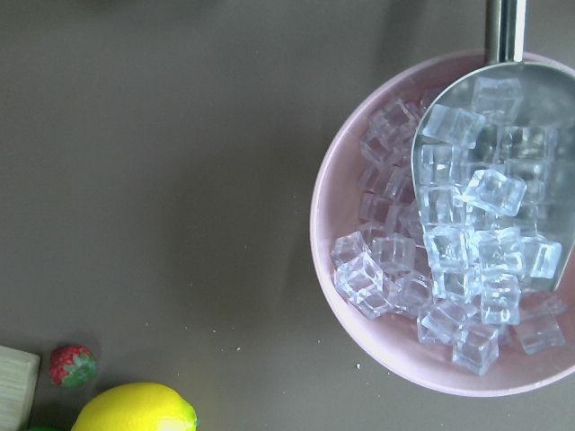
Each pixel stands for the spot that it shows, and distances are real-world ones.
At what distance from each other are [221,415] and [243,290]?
4.24 inches

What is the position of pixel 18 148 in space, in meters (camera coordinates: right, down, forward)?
(-0.222, -0.054, 0.341)

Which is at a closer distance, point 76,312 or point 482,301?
point 482,301

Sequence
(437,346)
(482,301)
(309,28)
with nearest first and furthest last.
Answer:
(482,301), (437,346), (309,28)

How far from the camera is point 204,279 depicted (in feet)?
1.126

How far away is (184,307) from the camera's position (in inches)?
13.57

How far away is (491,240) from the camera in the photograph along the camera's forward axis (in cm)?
24.7

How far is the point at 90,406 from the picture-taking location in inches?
12.08

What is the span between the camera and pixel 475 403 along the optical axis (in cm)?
34.5

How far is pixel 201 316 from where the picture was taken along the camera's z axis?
13.58 inches

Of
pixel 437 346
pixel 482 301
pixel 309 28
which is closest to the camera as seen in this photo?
pixel 482 301

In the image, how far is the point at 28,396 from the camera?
33.9cm

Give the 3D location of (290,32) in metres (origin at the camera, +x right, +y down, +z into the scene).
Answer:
(0.002, -0.145, 0.332)

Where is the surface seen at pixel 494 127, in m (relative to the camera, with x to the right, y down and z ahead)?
(0.123, -0.052, 0.248)

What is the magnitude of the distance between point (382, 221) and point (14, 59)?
322 millimetres

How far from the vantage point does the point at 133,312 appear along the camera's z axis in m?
0.346

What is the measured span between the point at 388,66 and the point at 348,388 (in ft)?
0.869

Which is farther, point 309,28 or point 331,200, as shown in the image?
point 309,28

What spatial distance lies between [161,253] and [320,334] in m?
0.147

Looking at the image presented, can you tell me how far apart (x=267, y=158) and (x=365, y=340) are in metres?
0.162

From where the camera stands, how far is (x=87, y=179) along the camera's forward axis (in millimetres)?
341

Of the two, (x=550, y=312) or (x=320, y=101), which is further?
(x=320, y=101)

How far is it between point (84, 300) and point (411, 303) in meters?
0.262
